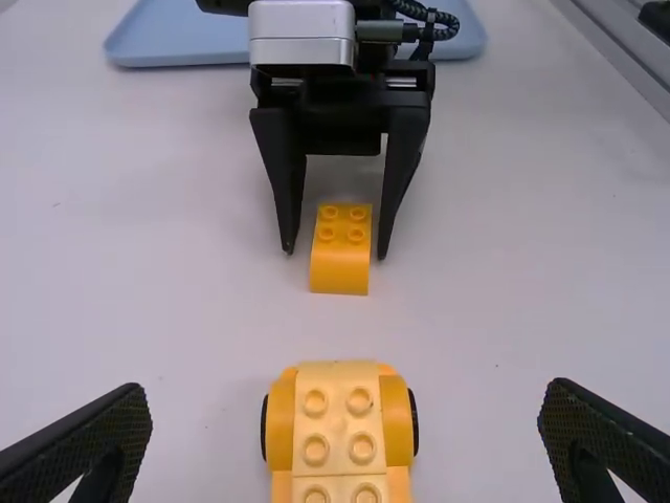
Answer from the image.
**What 3D move, in the hand's own frame, puts the fingertips on the yellow car?**
0.002 metres left, then 0.042 metres down, then 0.034 metres forward.

**How far from the tips of my gripper is the yellow studded block seen at (342, 233)?**
~0.136 metres.

